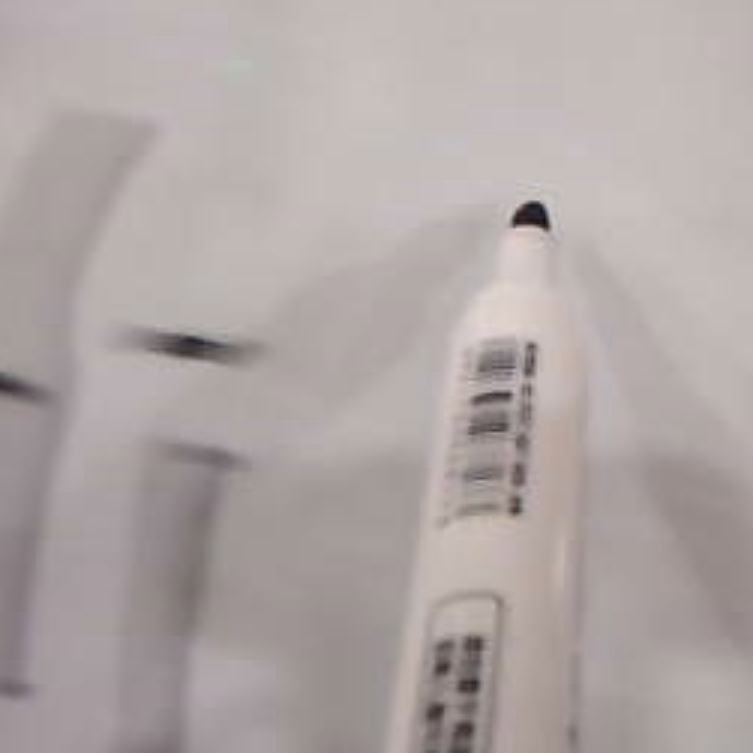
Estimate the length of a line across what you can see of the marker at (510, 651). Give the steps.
Real size ≈ 1.4 cm
Endpoints: (407, 641), (578, 658)
Apparent size = √((578 - 407)² + (658 - 641)²) = 172 px
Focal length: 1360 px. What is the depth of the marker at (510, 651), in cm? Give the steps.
Distance from the camera = focal length × real size / apparent size = 1360 × 1.4 / 172 = 11.1 cm
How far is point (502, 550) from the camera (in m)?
0.116
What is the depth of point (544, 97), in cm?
17.1
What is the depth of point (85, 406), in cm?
19.4
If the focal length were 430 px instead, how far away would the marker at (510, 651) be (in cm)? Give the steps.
Distance from the camera = focal length × real size / apparent size = 430 × 1.4 / 172 = 3.5 cm
